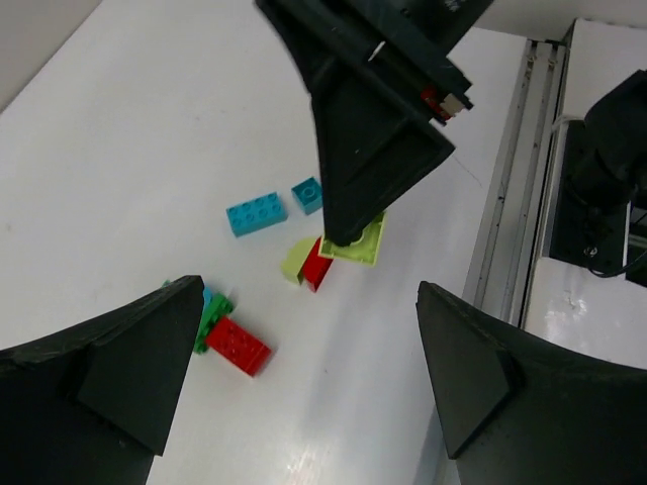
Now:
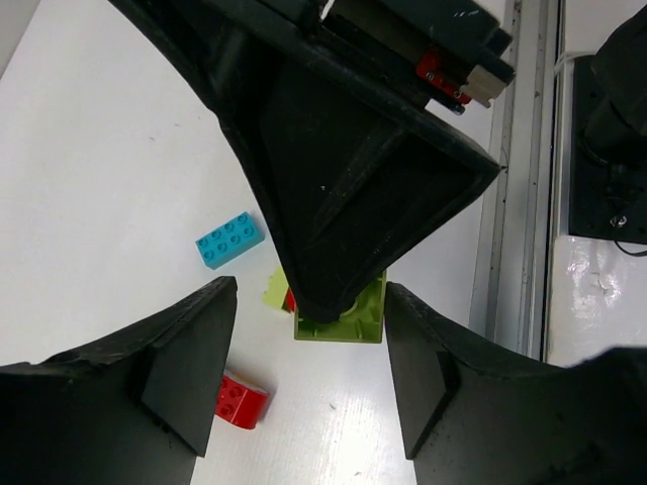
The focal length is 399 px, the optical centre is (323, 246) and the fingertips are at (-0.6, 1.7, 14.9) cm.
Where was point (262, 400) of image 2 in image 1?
[265, 353]
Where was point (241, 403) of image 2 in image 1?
[247, 351]
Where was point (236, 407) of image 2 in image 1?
[242, 353]
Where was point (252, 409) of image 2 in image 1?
[256, 359]
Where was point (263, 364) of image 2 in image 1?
[270, 323]
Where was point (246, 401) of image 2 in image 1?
[251, 350]
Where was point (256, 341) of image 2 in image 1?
[266, 304]
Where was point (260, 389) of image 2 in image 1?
[264, 343]
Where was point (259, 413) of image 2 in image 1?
[261, 364]
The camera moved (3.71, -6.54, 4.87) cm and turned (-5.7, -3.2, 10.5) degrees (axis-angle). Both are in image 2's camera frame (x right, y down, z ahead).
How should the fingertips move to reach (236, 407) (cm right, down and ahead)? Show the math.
Match in image 1: (242, 353)
Lens distortion: small
Corrected for the turn = (242, 353) rotated by (5.7, 3.2, -10.5) degrees = (283, 321)
Disparity in y = 321 - 407 = -86 px
Pixels from centre = 321 - 246 = 75 px
Depth = (focal length * move down - pixels from centre * move ahead) / disparity = (399 * (-6.54) - 75 * 4.87) / (-86) = (-2609.46 - 365.25) / (-86) = -2974.71 / (-86) = 34.6 cm
Right of the camera ≈ -7.7 cm
Down from the camera ≈ 14.2 cm
Offset = (right, down, depth) - fingertips = (-7.7, 14.2, 34.6) - (-0.6, 1.7, 14.9) = (-7.1, 12.5, 19.7) cm
If I closed now, would that point be between the fingertips? no
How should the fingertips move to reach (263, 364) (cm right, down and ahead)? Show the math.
Match in image 1: (270, 323)
Lens distortion: small
Corrected for the turn = (270, 323) rotated by (5.7, 3.2, -10.5) degrees = (304, 289)
Disparity in y = 289 - 364 = -75 px
Pixels from centre = 289 - 246 = 43 px
Depth = (focal length * move down - pixels from centre * move ahead) / disparity = (399 * (-6.54) - 43 * 4.87) / (-75) = (-2609.46 - 209.41) / (-75) = -2818.87 / (-75) = 37.6 cm
Right of the camera = (x - centre x) * depth / focal length = (263 - 323) * 37.6 / 399 = -5.7 cm
Down from the camera = (y - centre y) * depth / focal length = (364 - 246) * 37.6 / 399 = 11.1 cm
Offset = (right, down, depth) - fingertips = (-5.7, 11.1, 37.6) - (-0.6, 1.7, 14.9) = (-5.1, 9.4, 22.7) cm
If I closed now, would that point be between the fingertips? no
